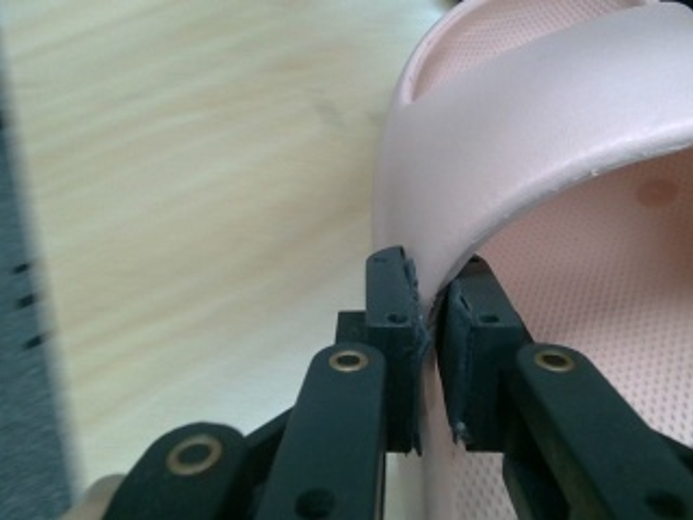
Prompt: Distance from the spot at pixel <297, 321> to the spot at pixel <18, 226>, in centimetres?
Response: 110.8 centimetres

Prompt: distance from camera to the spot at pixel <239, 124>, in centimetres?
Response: 24.0 centimetres

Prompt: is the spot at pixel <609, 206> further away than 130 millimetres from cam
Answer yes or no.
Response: yes

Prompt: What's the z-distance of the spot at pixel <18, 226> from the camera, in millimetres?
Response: 1049 millimetres

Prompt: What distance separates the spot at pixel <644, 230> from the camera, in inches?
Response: 6.1 inches

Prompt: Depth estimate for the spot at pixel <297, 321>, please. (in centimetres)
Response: 18.6 centimetres

